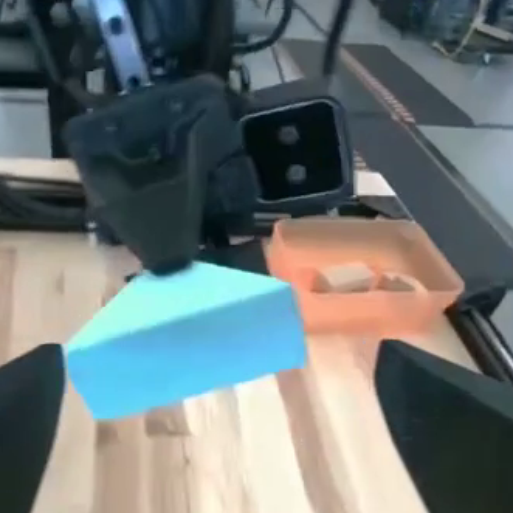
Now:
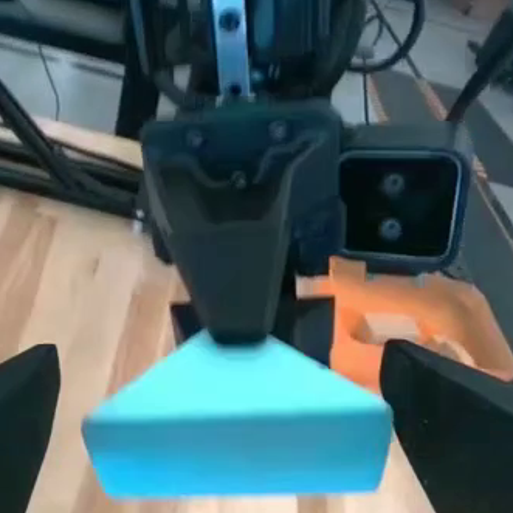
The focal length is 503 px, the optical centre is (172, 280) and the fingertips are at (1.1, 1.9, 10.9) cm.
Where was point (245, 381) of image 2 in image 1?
[184, 294]
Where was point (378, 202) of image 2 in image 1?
[282, 153]
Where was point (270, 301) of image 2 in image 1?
[188, 232]
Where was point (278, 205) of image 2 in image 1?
[186, 164]
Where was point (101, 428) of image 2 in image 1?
[78, 354]
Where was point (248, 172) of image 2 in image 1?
[161, 146]
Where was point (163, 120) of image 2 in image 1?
[79, 117]
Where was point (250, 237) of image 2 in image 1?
[167, 192]
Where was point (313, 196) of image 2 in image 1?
[217, 153]
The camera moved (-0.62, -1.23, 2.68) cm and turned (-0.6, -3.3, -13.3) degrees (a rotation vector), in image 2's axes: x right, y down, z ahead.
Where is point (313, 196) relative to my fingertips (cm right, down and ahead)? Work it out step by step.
Match in image 1: (217, 153)
Lens distortion: small
Without the rotation = (217, 153) rotated by (0.6, 3.3, 13.3) degrees = (275, 164)
Shift in x = 275 - 313 = -38 px
Pixels from centre = 275 - 172 = 103 px
Depth = (focal length * move right - pixels from centre * move ahead) / shift = (503 * (-0.62) - 103 * 2.68) / (-38) = (-311.86 - 276.04) / (-38) = -587.9 / (-38) = 15.5 cm
Right of the camera = (x - centre x) * depth / focal length = (313 - 172) * 15.5 / 503 = 4.3 cm
Down from the camera = (y - centre y) * depth / focal length = (196 - 280) * 15.5 / 503 = -2.6 cm
Offset = (right, down, depth) - fingertips = (4.3, -2.6, 15.5) - (1.1, 1.9, 10.9) = (3.2, -4.5, 4.6) cm
Between the fingers? no
